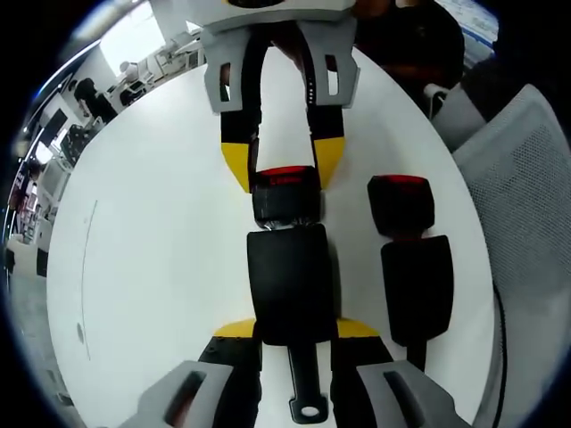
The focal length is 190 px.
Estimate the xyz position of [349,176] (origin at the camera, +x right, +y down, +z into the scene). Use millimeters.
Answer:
(49, -45, 161)

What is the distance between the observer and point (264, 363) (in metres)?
0.116

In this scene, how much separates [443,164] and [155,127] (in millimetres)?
434

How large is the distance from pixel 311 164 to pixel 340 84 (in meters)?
0.085

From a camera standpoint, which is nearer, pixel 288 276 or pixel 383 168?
pixel 288 276

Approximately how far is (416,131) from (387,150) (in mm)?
67

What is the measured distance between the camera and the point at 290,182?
132mm

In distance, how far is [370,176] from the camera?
159mm

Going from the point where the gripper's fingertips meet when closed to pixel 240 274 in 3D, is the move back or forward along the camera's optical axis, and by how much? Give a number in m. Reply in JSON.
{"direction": "forward", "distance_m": 0.025}

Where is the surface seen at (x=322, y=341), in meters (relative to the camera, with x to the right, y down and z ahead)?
(0.017, 0.067, 0.096)

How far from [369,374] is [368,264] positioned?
94 millimetres

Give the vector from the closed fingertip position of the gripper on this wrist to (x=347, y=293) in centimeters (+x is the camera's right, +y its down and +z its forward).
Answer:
(3.6, -0.9, 1.4)

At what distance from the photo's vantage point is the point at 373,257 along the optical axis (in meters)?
0.136

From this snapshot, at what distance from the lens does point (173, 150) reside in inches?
7.80

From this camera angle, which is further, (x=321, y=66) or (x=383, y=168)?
(x=383, y=168)

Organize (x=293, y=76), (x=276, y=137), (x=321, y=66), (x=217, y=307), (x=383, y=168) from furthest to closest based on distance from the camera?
1. (x=293, y=76)
2. (x=276, y=137)
3. (x=383, y=168)
4. (x=217, y=307)
5. (x=321, y=66)

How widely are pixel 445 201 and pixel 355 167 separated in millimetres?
102

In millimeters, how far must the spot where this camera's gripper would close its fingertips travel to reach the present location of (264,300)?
30

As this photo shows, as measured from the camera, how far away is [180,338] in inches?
4.88

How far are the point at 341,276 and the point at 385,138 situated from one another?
0.155 metres

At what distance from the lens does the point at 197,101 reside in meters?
0.238

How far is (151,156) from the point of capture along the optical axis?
0.665 feet

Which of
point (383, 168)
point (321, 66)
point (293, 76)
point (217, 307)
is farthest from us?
point (293, 76)

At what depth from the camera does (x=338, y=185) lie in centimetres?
15.9

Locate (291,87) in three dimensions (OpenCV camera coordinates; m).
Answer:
(-0.004, -0.202, 0.220)

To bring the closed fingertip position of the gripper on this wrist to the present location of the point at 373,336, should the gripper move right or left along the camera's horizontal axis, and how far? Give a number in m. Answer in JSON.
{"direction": "right", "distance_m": 0.035}

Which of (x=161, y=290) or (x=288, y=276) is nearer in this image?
(x=288, y=276)
